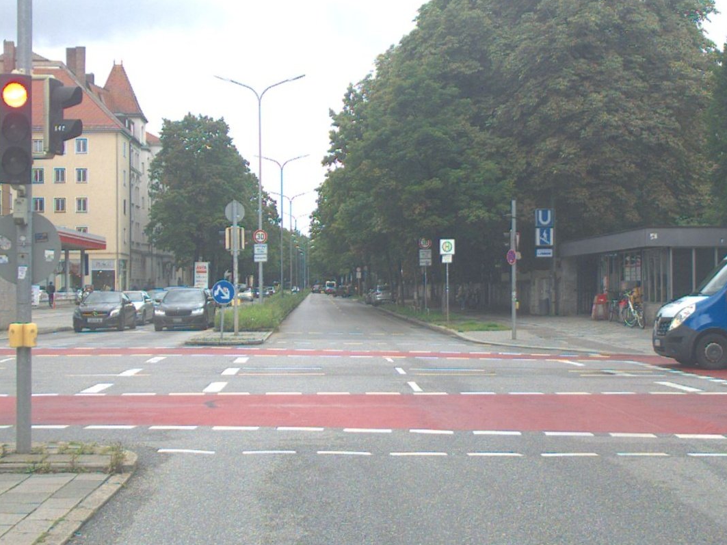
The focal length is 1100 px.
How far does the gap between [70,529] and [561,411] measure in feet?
26.5

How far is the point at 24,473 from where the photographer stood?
28.4 feet

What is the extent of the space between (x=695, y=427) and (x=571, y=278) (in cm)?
3560

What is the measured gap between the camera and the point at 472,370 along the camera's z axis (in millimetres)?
20233

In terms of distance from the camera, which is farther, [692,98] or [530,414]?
[692,98]

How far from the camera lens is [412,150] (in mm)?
46154

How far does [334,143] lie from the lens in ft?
238

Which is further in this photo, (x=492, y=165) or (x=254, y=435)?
(x=492, y=165)

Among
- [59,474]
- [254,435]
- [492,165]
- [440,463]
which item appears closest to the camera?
[59,474]

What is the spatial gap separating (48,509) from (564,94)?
41.7m

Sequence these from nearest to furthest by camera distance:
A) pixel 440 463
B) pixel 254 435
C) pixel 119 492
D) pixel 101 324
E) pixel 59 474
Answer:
pixel 119 492 < pixel 59 474 < pixel 440 463 < pixel 254 435 < pixel 101 324

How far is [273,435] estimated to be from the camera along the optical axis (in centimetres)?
1129

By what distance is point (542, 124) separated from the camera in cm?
4755

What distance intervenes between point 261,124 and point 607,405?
37255 mm

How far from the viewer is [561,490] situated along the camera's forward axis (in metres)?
8.42

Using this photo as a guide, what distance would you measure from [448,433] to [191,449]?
2.73 m

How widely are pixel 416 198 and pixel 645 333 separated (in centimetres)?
1639

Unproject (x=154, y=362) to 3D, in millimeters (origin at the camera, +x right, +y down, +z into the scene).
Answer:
(-4211, 1720, 22223)

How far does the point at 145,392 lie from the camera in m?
16.1

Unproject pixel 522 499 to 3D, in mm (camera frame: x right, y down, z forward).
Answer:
(1173, 1592, 8129)

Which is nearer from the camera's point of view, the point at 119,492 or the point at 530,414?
the point at 119,492

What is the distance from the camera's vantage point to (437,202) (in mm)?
46717

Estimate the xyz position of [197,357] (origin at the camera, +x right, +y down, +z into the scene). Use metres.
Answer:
(-3.50, 1.72, 23.22)
